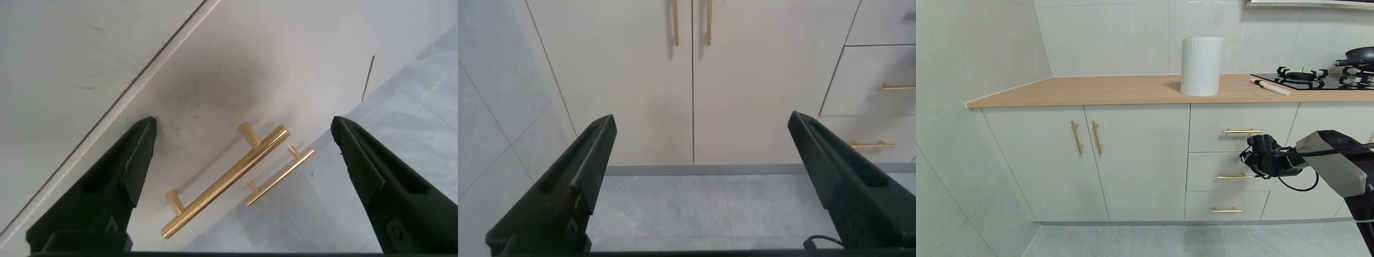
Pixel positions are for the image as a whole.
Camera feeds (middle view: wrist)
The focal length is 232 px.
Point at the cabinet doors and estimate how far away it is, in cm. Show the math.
Pixel: (745, 79)
Edges: (693, 82), (830, 82)
Apparent span = 830 - 693 = 137 px
Real span ≈ 37.8 cm
Distance from the camera = focal length × real span / apparent span = 232 × 37.8 / 137 = 64.0 cm
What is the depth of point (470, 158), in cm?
42.8
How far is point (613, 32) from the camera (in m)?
0.56
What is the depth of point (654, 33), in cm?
56.3
